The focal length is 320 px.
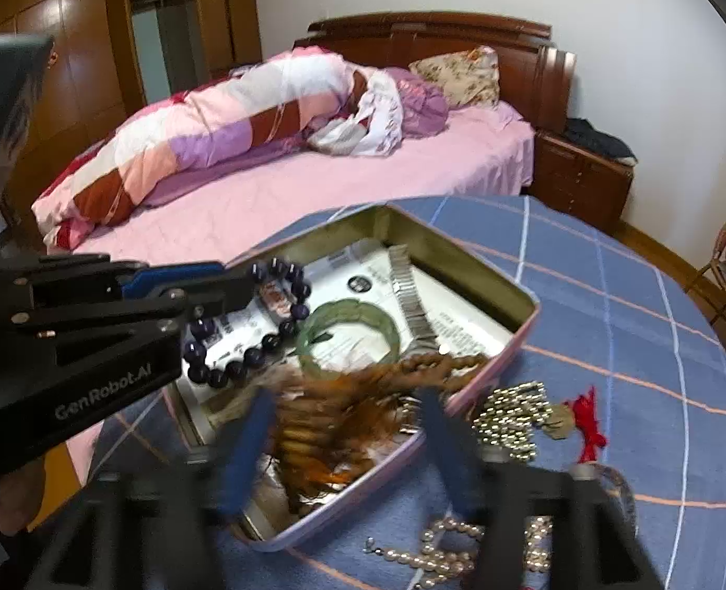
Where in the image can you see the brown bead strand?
[351,404]

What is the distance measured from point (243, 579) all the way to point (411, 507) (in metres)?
0.091

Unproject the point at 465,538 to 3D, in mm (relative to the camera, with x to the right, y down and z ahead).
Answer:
(53, 117, 118)

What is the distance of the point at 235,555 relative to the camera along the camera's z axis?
106mm

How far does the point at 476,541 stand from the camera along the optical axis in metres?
0.116

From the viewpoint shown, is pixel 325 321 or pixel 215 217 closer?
pixel 325 321

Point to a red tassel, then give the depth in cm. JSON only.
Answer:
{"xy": [589, 419], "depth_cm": 15.1}

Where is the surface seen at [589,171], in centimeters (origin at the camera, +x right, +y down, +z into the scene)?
(106.9, -58.7, 114.6)

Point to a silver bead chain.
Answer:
(513, 419)

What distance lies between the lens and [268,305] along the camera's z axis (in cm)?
21.6

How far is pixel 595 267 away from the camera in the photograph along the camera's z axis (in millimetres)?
256

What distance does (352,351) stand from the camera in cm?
19.8

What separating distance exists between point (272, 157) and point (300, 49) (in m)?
0.392

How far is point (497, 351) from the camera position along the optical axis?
19.2 cm

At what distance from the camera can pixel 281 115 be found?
0.765m

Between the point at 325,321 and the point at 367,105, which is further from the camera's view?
the point at 367,105

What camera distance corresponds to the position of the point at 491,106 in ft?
4.081

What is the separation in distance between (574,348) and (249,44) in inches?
132.78

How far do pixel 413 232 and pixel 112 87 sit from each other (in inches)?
110.32
